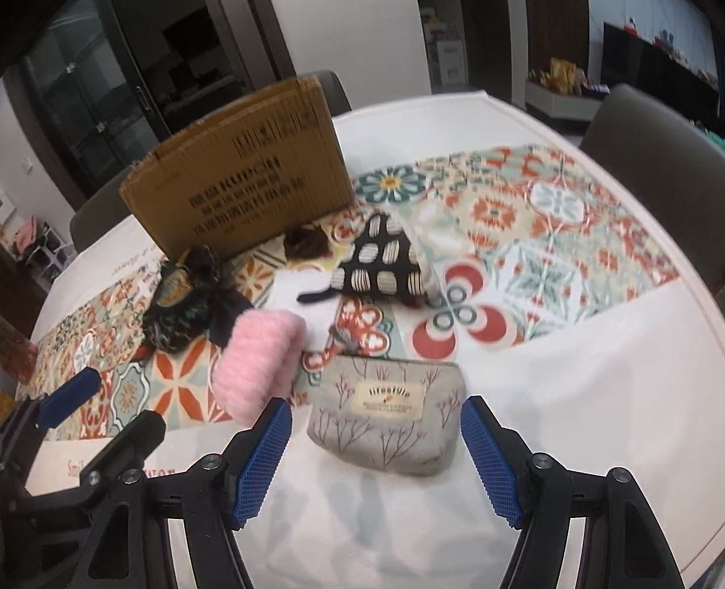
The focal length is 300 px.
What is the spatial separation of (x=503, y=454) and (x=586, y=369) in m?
0.165

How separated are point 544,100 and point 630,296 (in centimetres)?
228.0

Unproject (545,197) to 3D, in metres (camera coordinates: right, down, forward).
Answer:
(0.213, -0.120, 0.295)

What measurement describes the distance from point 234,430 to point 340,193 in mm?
262

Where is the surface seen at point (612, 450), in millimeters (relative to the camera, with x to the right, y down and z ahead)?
(179, 107, 136)

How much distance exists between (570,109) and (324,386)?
8.203ft

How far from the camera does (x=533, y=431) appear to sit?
0.164 metres

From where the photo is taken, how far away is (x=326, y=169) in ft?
0.970

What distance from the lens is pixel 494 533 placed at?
0.131 meters

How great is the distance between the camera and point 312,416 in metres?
0.185

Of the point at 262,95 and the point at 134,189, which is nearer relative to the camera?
the point at 134,189

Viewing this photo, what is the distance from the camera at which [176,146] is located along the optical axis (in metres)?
0.324

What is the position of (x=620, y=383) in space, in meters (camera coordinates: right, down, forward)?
(0.201, 0.065, 0.161)

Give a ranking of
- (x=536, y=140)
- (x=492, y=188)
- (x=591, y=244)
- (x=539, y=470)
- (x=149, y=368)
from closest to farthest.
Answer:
(x=539, y=470)
(x=591, y=244)
(x=149, y=368)
(x=492, y=188)
(x=536, y=140)

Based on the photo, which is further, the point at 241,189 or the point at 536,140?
the point at 536,140

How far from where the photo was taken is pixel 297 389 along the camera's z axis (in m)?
0.222

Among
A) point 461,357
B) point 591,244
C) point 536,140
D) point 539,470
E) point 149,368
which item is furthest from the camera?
point 536,140

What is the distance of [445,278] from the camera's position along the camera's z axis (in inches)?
10.03

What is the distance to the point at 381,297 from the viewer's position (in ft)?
0.789

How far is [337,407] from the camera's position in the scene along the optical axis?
18.6 cm

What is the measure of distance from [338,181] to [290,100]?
107 mm

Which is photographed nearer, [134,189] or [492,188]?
[134,189]

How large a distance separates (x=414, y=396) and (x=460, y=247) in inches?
6.06
